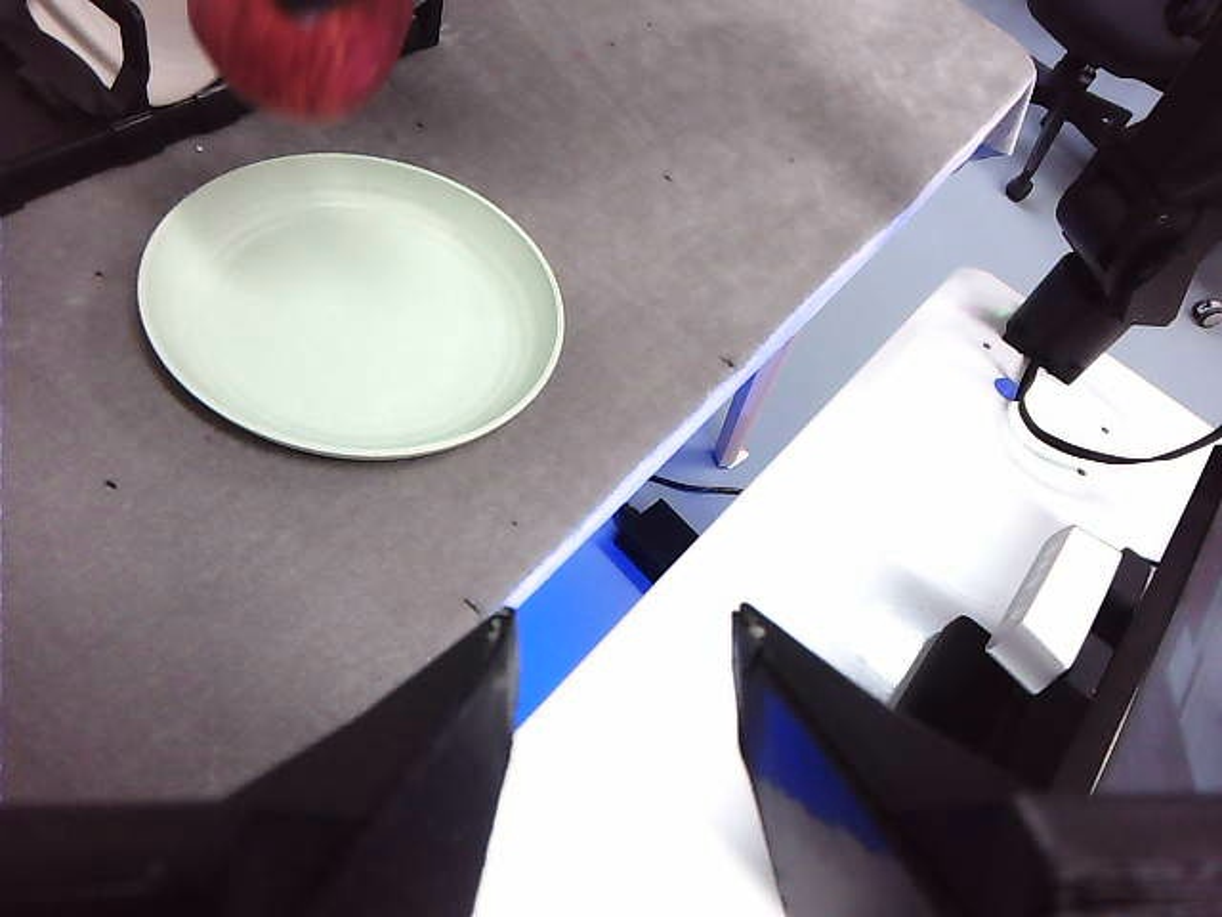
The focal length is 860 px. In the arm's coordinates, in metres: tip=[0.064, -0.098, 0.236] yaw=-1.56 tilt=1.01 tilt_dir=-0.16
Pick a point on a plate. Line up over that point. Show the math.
Plate: pixel (348, 300)
Where the gripper would land: (455, 904)
Gap right in the image ≈ -0.088 m
Gap up in the image ≈ 0.271 m
Image right, in the arm's axes = (cos(yaw), sin(yaw)) = (cos(-1.56), sin(-1.56)) = (0.011, -1.000)
Image up, in the arm's axes = (-sin(yaw), cos(yaw)) = (1.000, 0.011)
Move = gap right × image right + gap up × image up = -0.088 × (0.011, -1.000) + 0.271 × (1.000, 0.011) = (0.270, 0.091) m
Goal = tip + move = (0.064, -0.098) + (0.270, 0.091) = (0.334, -0.007) m
Length of the move = √(0.270² + 0.091²) = 0.285 m
Already lined up (within 0.02 m)? 0.285 ≥ 0.02, so no
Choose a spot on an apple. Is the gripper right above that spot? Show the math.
Apple: pixel (304, 50)
Where the gripper would land: (455, 904)
Gap right in the image ≈ -0.103 m
Gap up in the image ≈ 0.261 m
Image right, in the arm's axes = (cos(yaw), sin(yaw)) = (cos(-1.56), sin(-1.56)) = (0.011, -1.000)
Image up, in the arm's axes = (-sin(yaw), cos(yaw)) = (1.000, 0.011)
Move = gap right × image right + gap up × image up = -0.103 × (0.011, -1.000) + 0.261 × (1.000, 0.011) = (0.260, 0.106) m
Goal = tip + move = (0.064, -0.098) + (0.260, 0.106) = (0.324, 0.008) m
Length of the move = √(0.260² + 0.106²) = 0.281 m
Lined up (within 0.02 m)? 0.281 ≥ 0.02, so no
